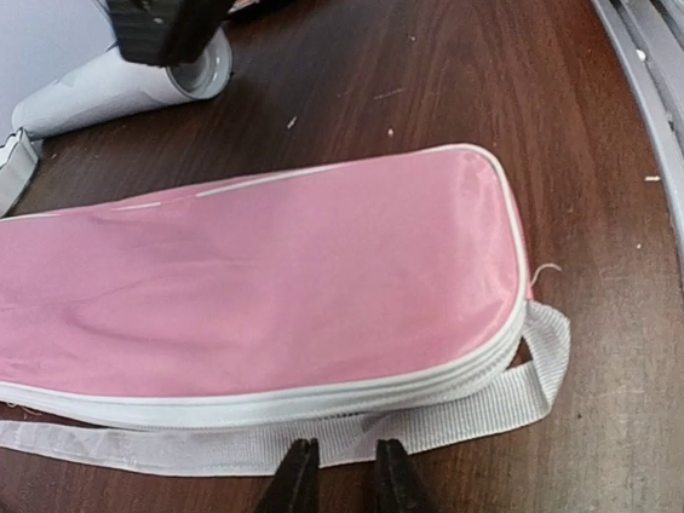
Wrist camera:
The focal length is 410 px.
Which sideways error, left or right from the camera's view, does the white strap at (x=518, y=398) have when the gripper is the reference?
right
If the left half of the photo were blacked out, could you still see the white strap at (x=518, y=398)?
yes
